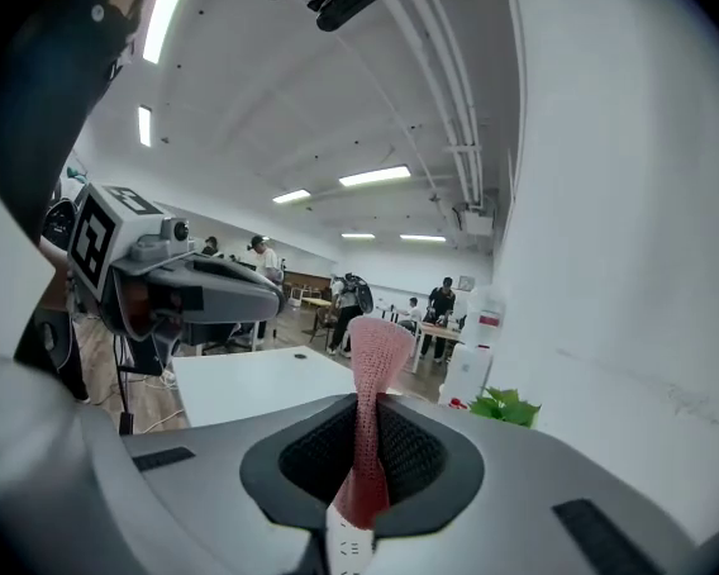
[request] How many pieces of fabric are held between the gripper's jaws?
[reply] One piece
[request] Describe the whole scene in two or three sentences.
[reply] A gripper holds a piece of soft, textured fabric upright between its dark jaws, in a large room with white walls and long ceiling lights. Another gripper-like device with a black-and-white square marker is on the left, next to a white table. Several people are standing or working at tables in the background.
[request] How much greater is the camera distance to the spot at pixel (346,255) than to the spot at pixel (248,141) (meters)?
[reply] 2.77 meters
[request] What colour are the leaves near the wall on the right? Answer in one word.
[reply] Green
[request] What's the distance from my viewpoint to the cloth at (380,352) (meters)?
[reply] 0.11 meters
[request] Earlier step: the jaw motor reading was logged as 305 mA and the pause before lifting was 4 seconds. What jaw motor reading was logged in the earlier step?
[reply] 305 mA
